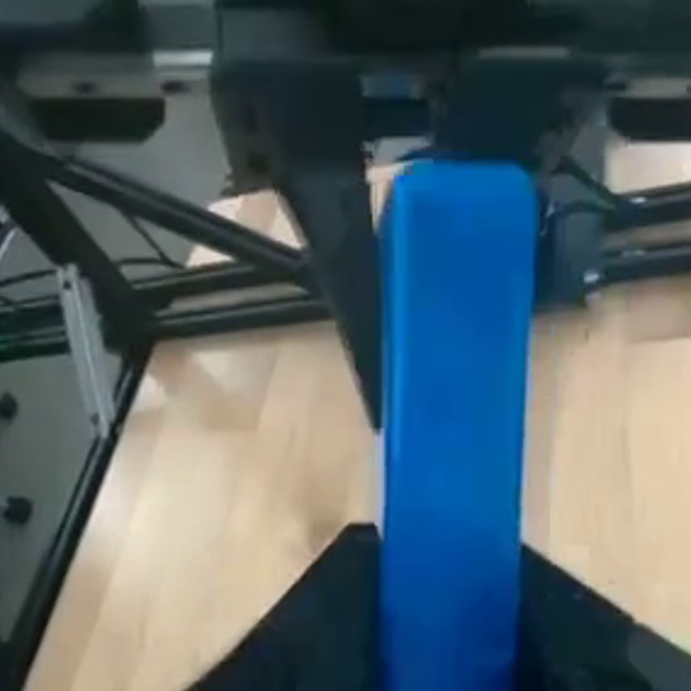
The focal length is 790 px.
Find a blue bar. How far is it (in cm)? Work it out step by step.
Location: (461, 222)
Opposite edges: (386, 518), (519, 518)
Apparent size = 519 − 386 = 133 px
True size ≈ 1.3 cm
Depth = focal length × true size ÷ apparent size = 790 × 1.3 ÷ 133 = 7.7 cm
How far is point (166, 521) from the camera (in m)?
0.614
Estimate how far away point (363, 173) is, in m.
0.158
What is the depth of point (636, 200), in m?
0.592
